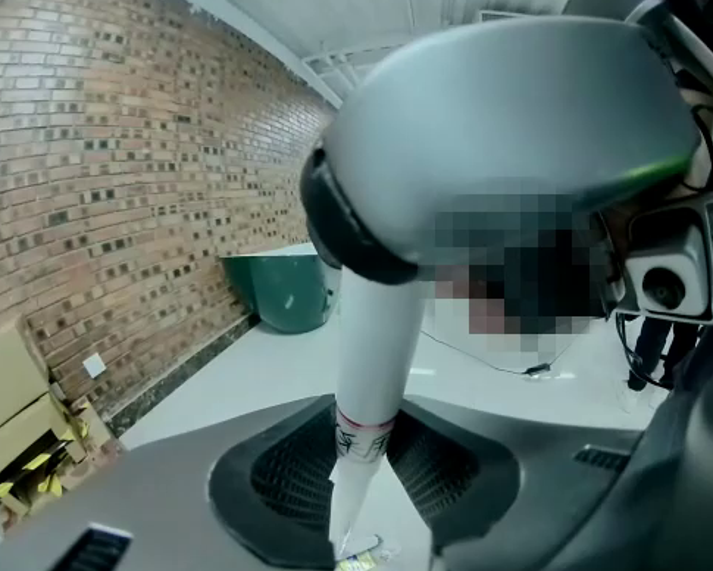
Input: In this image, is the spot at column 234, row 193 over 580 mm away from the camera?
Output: yes
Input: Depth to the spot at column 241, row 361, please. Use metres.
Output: 1.292 m
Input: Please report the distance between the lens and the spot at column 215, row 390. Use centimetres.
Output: 104.9 cm
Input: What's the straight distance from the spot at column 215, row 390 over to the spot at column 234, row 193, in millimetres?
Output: 1304 mm
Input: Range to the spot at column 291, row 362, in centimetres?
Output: 128.7 cm
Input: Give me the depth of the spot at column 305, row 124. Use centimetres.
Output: 217.9 cm
